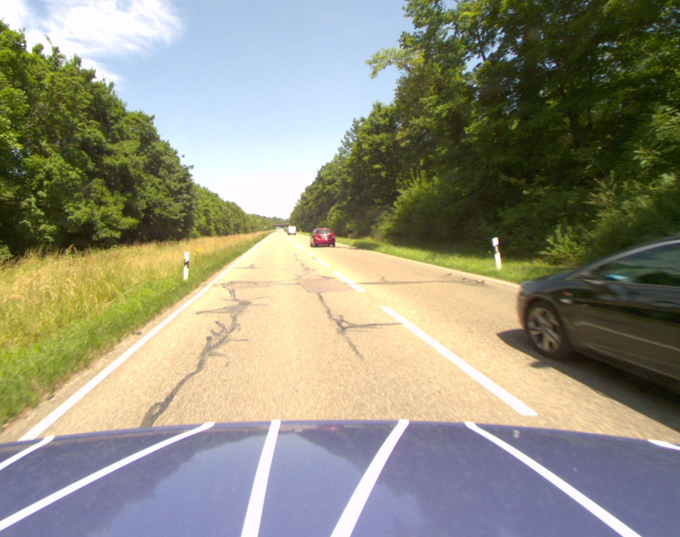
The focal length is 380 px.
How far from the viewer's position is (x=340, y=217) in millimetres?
61713

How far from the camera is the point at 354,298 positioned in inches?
381

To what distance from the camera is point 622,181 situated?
45.5ft

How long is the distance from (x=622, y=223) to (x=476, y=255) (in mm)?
7398

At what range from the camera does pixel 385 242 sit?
1411 inches

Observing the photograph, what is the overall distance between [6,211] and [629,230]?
105 feet

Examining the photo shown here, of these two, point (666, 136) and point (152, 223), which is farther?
point (152, 223)

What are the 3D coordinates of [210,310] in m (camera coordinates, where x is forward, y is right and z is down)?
(7.68, -2.76, 0.89)

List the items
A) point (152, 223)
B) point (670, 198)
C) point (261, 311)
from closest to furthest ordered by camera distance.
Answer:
point (261, 311) → point (670, 198) → point (152, 223)

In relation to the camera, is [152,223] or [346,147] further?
[346,147]

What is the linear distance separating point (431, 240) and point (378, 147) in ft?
54.0

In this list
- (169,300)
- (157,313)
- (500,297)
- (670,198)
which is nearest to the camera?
(157,313)

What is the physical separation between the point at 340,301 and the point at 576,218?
11.5 metres

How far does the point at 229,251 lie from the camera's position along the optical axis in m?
25.6

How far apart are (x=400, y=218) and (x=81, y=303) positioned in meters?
28.2

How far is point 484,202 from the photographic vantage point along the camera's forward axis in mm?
21102

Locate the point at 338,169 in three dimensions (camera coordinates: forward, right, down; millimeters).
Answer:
(65713, -848, -17465)

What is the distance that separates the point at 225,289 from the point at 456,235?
1657 centimetres

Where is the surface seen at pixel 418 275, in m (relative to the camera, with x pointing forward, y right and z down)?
(14.13, 2.62, 0.19)

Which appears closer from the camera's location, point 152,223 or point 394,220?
point 394,220

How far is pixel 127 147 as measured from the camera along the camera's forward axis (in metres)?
30.6

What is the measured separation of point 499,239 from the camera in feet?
62.7

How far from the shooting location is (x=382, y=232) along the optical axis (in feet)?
125
